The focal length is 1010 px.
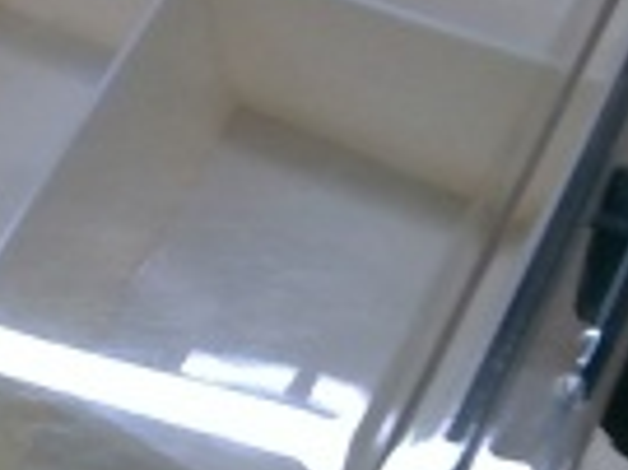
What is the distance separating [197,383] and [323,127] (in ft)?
0.157

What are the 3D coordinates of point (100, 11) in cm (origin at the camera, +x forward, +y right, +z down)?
(17.6, -3.8, -4.0)

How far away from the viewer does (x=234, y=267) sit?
0.574 feet

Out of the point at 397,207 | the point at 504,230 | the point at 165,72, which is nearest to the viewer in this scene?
the point at 504,230

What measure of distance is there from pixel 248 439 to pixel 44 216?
0.052m

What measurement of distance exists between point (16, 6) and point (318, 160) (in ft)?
0.217

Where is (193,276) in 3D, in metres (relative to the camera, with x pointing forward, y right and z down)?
(0.174, -0.021, 0.007)

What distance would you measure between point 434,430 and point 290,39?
0.083 m

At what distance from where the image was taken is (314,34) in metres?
0.150

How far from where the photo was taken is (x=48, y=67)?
189 mm

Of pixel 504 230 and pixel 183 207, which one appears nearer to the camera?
pixel 504 230

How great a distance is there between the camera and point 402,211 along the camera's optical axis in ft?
0.582

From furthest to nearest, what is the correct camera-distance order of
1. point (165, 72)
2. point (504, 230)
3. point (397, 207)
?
1. point (397, 207)
2. point (165, 72)
3. point (504, 230)

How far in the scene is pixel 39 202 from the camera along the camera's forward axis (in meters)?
0.134

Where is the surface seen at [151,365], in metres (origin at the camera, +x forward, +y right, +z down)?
(0.169, -0.027, 0.022)

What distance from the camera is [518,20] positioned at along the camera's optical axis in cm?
18.9

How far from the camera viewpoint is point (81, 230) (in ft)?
0.485

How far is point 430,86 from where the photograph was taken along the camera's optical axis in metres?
0.149

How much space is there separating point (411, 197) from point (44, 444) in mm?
73

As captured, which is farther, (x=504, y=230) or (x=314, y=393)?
(x=314, y=393)

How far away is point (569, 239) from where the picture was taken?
0.266 ft
